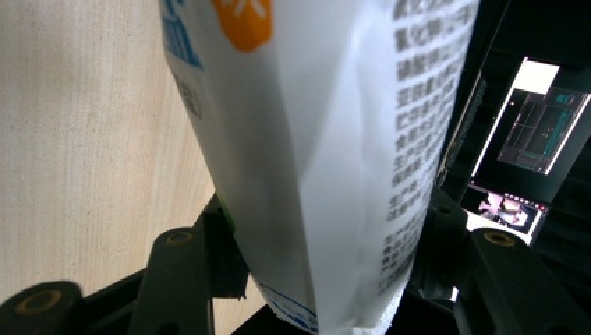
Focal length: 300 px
Of the bag near x=321, y=140 and the monitor near x=530, y=131, the one farther from the camera is the monitor.
Looking at the spot at pixel x=519, y=256 and the spot at pixel x=39, y=136, the camera sits closer to the spot at pixel x=519, y=256.
The photo places the spot at pixel x=113, y=275 at a depth of 21 centimeters.
A straight line from the spot at pixel x=308, y=183 to the monitor near x=530, y=131 would be 162 centimeters long.
